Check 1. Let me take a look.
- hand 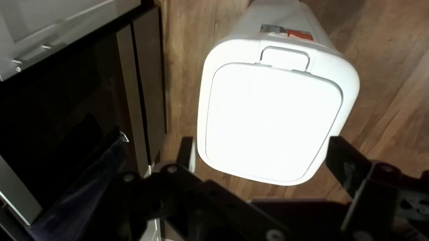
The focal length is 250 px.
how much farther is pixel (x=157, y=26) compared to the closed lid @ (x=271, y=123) 0.49 meters
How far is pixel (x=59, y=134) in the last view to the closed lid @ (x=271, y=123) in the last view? 0.52 meters
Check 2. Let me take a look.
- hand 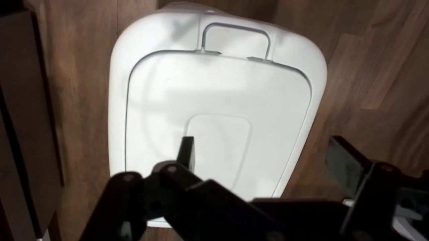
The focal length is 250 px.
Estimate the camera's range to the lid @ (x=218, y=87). 0.33 meters
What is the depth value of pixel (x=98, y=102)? 0.93 meters
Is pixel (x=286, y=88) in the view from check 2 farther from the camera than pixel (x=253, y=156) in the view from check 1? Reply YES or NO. NO
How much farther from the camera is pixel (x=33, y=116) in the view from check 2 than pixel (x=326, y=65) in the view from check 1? 0.33 meters
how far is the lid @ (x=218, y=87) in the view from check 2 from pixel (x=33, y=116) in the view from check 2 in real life 0.72 meters
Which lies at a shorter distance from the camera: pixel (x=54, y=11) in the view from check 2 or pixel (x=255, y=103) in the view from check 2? pixel (x=255, y=103) in the view from check 2
